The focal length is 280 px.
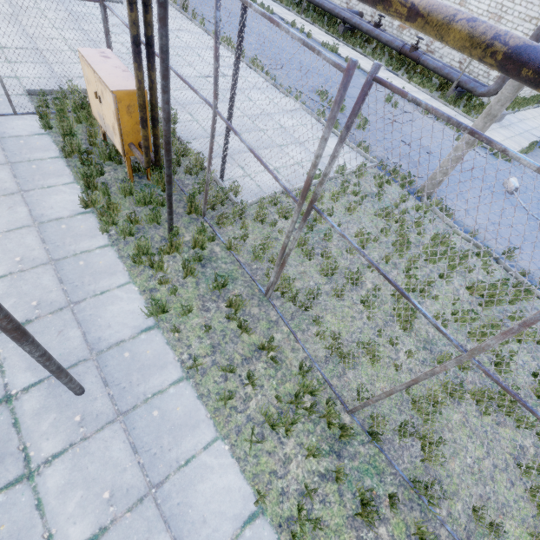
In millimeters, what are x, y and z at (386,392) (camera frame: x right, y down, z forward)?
(1585, 1669, 3792)

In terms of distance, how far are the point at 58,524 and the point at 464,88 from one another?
26123 millimetres

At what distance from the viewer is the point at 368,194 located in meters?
8.87

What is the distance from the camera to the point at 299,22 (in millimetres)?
21635

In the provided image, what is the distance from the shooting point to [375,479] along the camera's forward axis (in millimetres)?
4131

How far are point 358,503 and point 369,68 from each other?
75.3 ft

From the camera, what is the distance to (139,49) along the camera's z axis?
3950mm

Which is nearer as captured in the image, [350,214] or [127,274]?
[127,274]

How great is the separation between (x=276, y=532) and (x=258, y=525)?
0.81 feet

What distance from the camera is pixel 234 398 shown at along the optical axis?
4.31 metres

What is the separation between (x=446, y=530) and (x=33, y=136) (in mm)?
11054

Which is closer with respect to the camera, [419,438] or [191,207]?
[419,438]

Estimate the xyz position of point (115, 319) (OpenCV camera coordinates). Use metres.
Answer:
(-2.55, 0.82, 4.56)

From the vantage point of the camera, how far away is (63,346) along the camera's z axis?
13.6 ft

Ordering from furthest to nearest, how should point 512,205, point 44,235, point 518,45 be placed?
point 512,205 > point 44,235 > point 518,45

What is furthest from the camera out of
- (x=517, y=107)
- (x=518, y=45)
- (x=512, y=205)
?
(x=517, y=107)

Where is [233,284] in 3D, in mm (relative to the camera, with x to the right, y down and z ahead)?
(-724, 286, 5562)

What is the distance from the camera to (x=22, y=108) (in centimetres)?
691

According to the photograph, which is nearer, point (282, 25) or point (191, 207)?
point (282, 25)

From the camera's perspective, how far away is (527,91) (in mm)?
25231

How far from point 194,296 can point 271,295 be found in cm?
146

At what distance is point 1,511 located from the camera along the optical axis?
304 cm

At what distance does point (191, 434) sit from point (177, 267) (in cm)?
291
